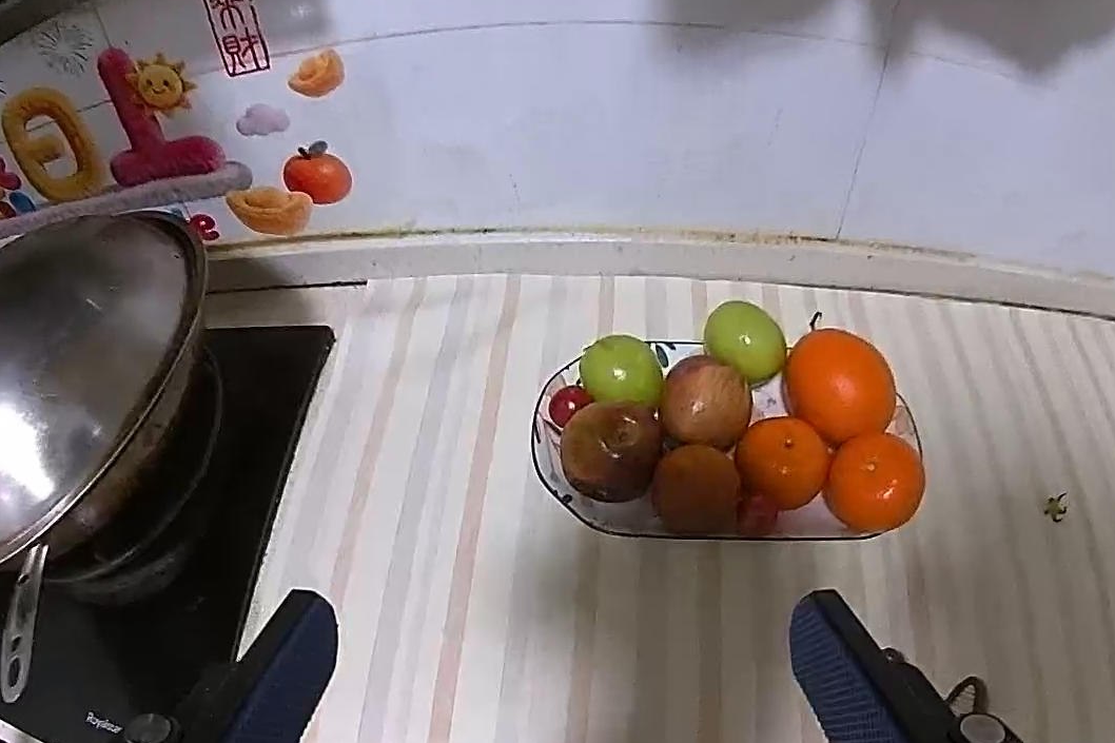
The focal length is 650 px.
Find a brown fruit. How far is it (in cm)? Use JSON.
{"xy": [610, 441], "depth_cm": 38.5}
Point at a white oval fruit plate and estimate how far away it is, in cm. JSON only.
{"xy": [617, 517], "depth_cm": 39.9}
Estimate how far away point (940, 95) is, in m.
0.377
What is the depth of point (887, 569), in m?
0.386
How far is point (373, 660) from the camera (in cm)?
37.3
